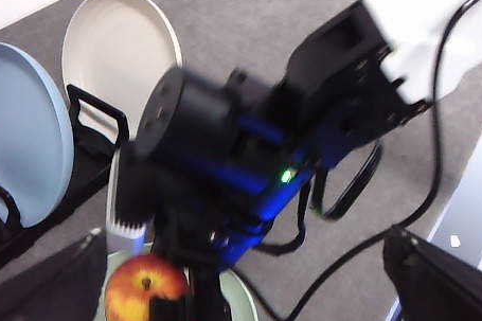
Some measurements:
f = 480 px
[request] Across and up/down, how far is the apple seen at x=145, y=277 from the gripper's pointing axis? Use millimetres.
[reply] The gripper should go 68 millimetres to the left and 120 millimetres down.
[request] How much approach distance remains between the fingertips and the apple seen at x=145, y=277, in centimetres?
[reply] About 16.1 centimetres.
